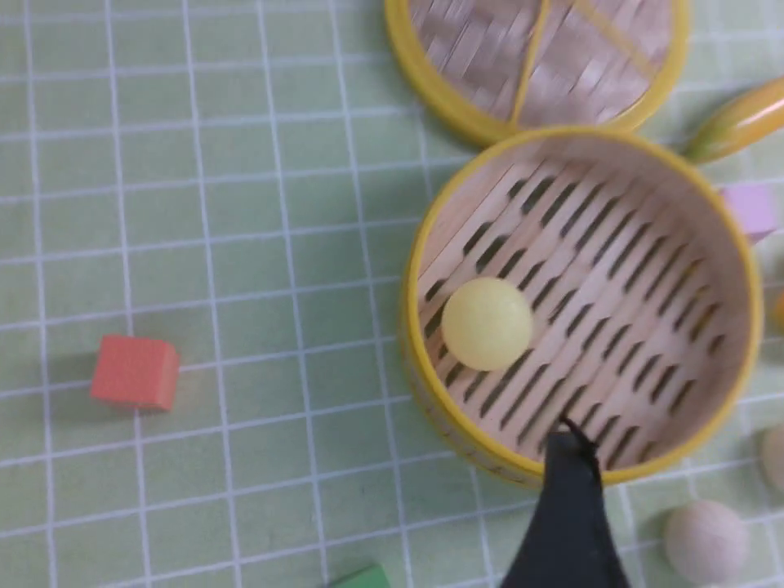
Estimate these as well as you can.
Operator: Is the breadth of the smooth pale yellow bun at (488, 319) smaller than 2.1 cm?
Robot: no
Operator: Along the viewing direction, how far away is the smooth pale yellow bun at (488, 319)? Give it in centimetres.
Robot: Roughly 41.0 cm from the viewpoint.
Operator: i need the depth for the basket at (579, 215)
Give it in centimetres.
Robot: Roughly 48.1 cm.
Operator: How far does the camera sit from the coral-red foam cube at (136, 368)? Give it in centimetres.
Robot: Maybe 39.6 cm.
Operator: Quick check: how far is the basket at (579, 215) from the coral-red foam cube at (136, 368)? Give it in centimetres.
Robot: Roughly 27.8 cm in a straight line.
